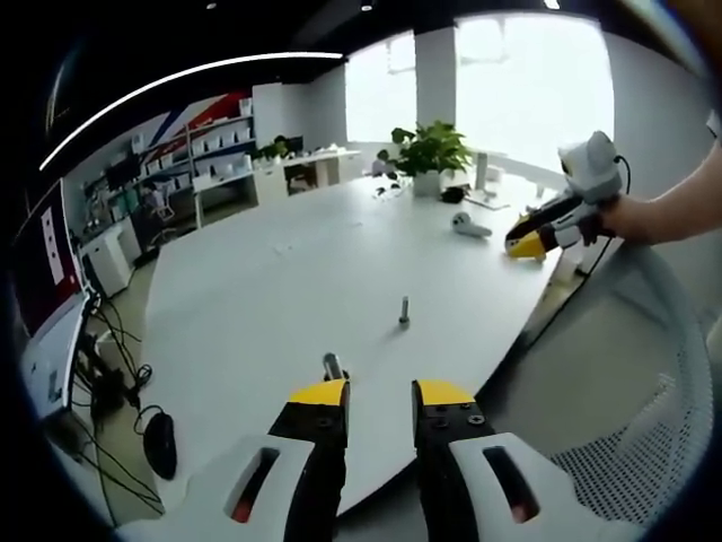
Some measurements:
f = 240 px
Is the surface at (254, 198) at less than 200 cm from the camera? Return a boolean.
false

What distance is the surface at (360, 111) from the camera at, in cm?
Roughly 369.0 cm.

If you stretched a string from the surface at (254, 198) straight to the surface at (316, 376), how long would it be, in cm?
Estimated: 351.1 cm.

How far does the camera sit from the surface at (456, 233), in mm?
Close to 712 mm.

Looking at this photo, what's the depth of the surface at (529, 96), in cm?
The camera is 163.5 cm from the surface at (529, 96).

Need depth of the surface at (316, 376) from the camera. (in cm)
Approximately 32.0 cm.

